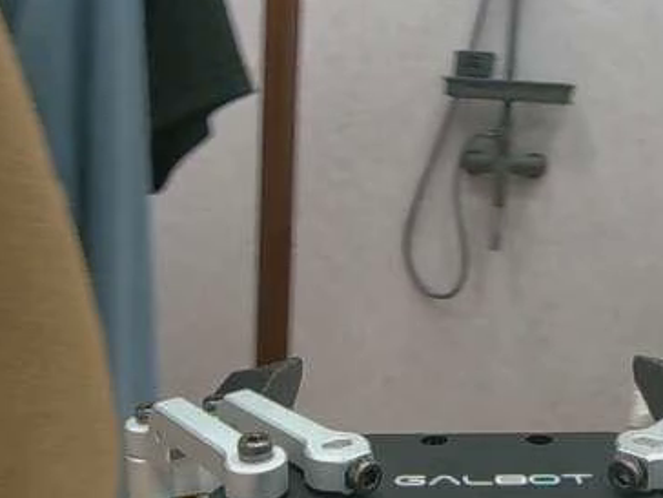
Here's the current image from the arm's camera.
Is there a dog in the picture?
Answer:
No, there isn't.
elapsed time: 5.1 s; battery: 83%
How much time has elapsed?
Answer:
5.1 s
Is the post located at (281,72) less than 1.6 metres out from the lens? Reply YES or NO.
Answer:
YES
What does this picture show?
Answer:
A robot gripper faces a pale wall with a dark shower fixture and hose, with blue, black and tan material at the left and a brown upright strip nearby.
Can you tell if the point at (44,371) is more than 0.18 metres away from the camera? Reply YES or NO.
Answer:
YES
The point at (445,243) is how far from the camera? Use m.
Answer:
1.72
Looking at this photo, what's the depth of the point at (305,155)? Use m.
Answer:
1.76
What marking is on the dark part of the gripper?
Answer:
It has the word GALBOT in light lettering.
